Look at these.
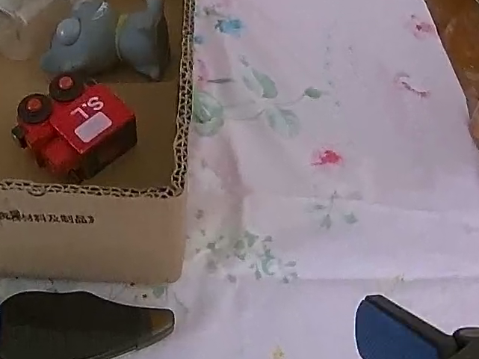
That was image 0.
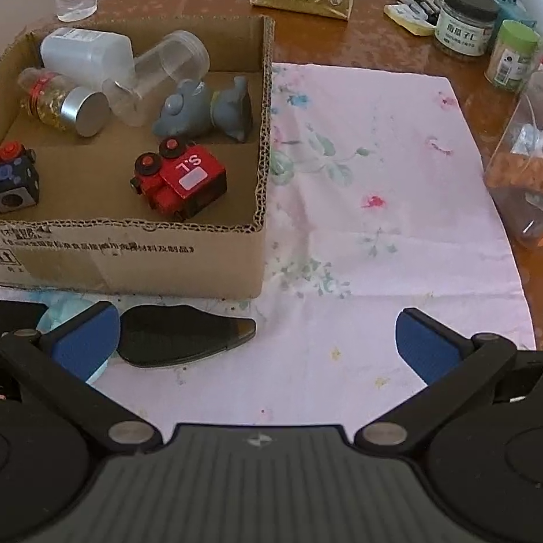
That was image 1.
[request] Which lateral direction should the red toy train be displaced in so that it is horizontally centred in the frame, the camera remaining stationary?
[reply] right
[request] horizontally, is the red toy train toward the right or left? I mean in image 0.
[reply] left
